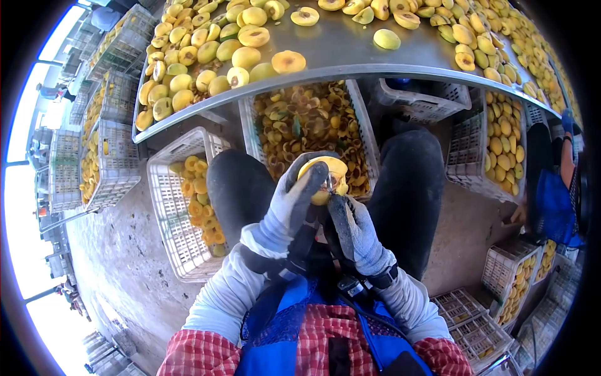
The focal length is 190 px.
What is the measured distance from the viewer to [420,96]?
44.6 cm

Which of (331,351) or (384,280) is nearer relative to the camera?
(331,351)

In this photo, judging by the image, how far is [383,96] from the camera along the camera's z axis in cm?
51.5

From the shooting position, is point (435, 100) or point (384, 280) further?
point (435, 100)

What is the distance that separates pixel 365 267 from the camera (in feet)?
0.835

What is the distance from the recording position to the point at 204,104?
14.30 inches

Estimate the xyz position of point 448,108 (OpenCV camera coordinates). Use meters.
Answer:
(0.529, -0.306, 0.475)

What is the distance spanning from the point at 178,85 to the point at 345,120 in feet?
1.614

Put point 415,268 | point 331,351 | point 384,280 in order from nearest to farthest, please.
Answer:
point 331,351 → point 384,280 → point 415,268

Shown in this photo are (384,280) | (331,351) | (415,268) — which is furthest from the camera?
(415,268)

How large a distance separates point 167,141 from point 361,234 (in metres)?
1.152

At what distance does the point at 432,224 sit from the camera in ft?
0.943

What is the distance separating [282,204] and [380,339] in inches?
8.62

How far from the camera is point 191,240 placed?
776mm

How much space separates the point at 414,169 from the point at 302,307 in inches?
10.65

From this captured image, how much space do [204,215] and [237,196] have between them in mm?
511

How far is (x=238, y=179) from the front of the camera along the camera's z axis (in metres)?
0.393

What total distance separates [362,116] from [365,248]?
37.9 cm

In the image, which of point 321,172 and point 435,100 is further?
point 435,100

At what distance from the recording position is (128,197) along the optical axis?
1.001 m

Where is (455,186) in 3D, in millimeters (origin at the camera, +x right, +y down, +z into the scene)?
(721, -36, 663)

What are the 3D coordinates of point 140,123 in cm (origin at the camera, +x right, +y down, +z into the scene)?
(-45.6, -20.6, 38.4)

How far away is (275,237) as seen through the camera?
259 millimetres
